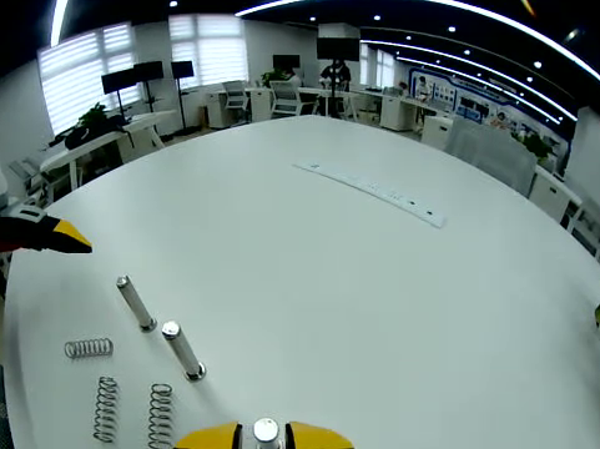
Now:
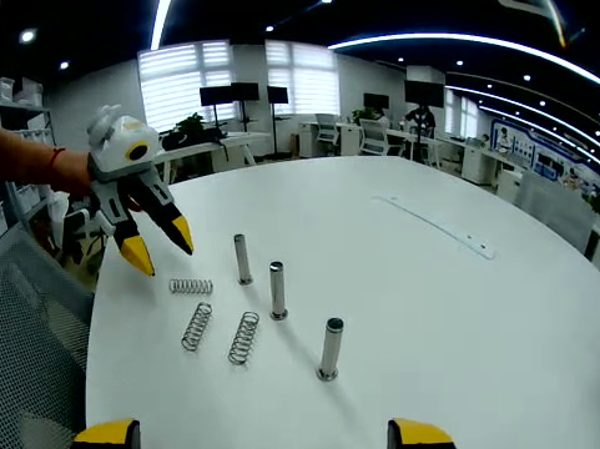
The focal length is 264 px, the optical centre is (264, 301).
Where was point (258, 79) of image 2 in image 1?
[162, 56]
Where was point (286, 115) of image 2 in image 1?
[192, 88]
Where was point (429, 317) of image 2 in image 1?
[384, 332]
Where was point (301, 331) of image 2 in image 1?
[224, 391]
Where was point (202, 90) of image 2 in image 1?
[104, 77]
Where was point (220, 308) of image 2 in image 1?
[126, 372]
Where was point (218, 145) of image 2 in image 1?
[122, 132]
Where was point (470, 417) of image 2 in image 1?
out of view
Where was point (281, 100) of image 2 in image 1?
[186, 74]
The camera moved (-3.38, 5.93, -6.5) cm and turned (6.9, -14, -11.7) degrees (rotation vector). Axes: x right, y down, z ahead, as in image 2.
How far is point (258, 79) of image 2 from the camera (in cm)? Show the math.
In image 1: (162, 56)
Lens distortion: too large to triangulate
Depth ≈ 346.5 cm
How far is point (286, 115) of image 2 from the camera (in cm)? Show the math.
In image 1: (192, 88)
Lens distortion: too large to triangulate
Depth ≈ 405.7 cm
